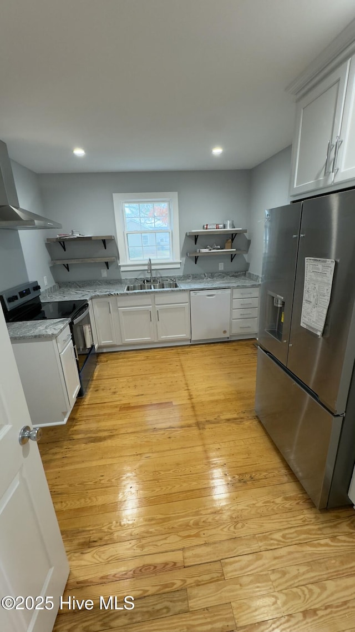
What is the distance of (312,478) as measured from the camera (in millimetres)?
1478

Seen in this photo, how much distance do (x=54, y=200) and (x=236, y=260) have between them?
287 cm

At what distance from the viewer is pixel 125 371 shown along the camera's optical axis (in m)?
3.12

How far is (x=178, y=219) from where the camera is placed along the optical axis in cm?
382

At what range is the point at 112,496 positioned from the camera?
63.6 inches

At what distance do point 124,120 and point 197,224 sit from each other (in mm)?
2035

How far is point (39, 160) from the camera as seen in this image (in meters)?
2.90

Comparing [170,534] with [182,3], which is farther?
[170,534]

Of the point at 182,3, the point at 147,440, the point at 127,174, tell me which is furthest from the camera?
the point at 127,174

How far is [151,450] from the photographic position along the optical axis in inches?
77.0

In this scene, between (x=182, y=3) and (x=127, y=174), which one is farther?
(x=127, y=174)

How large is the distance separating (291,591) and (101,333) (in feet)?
9.91

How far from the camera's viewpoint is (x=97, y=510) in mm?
1535

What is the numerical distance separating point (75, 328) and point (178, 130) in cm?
207

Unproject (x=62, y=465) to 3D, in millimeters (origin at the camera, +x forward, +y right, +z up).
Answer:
(1855, -848, -1107)

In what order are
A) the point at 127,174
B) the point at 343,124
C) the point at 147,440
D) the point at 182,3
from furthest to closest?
the point at 127,174, the point at 147,440, the point at 343,124, the point at 182,3

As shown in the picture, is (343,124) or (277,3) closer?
(277,3)

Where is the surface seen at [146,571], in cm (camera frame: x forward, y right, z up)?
(124, -16, -126)

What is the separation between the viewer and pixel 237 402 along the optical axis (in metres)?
2.43

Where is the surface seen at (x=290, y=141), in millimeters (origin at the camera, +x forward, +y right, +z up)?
(2672, 1203, 1854)

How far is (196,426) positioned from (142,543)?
0.93m

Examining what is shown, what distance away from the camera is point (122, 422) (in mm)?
2256

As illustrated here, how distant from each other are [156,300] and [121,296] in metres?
0.48
